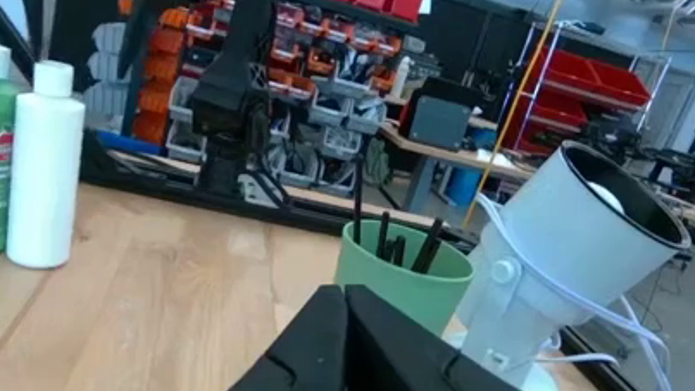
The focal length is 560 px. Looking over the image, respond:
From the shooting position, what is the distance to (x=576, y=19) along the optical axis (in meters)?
5.20

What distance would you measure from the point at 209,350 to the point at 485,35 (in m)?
4.89

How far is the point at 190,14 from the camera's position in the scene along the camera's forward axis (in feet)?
7.33

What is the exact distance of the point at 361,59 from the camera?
86.71 inches

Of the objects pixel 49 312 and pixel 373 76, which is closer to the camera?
pixel 49 312

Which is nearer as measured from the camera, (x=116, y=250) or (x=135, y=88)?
(x=116, y=250)

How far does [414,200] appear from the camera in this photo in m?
2.67

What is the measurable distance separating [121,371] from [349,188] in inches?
78.18

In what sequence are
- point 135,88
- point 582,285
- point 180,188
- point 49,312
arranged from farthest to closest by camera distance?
point 135,88, point 180,188, point 582,285, point 49,312

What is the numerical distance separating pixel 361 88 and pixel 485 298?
5.992ft

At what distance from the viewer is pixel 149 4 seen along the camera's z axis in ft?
1.39

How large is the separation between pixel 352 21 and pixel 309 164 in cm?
58.2

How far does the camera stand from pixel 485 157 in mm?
2335

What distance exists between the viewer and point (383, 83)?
2291 millimetres

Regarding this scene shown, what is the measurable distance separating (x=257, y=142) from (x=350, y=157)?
5.368 ft

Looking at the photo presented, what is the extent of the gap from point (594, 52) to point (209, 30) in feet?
12.95

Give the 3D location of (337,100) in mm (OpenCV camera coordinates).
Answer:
(-48, -376, 2254)

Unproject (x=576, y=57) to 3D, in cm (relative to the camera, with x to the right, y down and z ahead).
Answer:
(175.8, -106.7, 459.6)

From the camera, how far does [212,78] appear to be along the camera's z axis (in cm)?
62.4

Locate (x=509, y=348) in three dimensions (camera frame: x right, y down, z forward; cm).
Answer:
(12.6, 12.1, 45.4)

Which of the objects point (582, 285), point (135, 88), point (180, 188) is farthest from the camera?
point (135, 88)

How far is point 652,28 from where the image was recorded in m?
5.23

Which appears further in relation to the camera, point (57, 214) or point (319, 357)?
point (57, 214)
